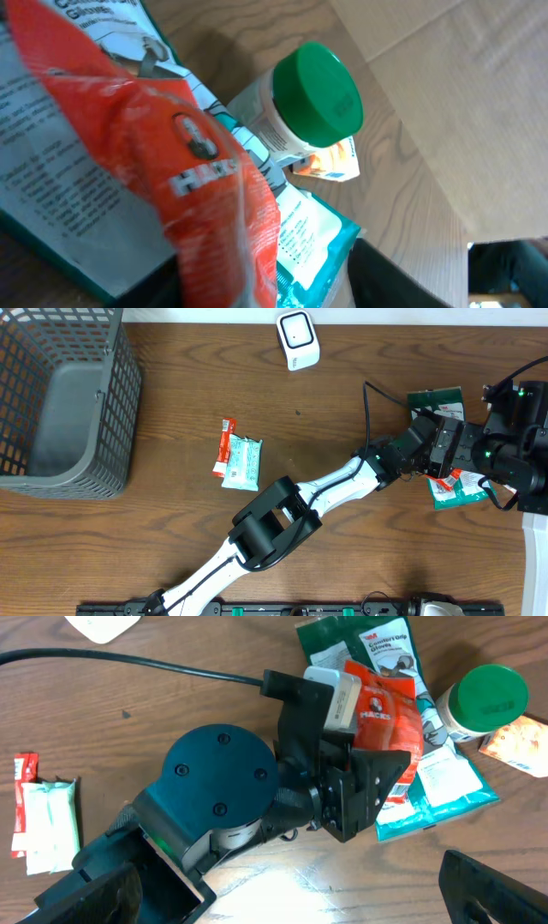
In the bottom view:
Prompt: Tell me the horizontal and vertical moves to align the end effector with the green-lidded bottle at pixel (482,701).
A) left 198 mm, then up 14 mm
B) right 198 mm, then up 14 mm
Response: B) right 198 mm, then up 14 mm

Prompt: How distant is the dark green packet at pixel (359,647) from the gripper fingertips?
A) 357 mm
B) 523 mm
C) 764 mm
D) 244 mm
Response: A) 357 mm

Prompt: Work out how far the gripper fingertips are from the red packet at pixel (386,712).
A) 253 mm
B) 171 mm
C) 374 mm
D) 116 mm
Response: A) 253 mm

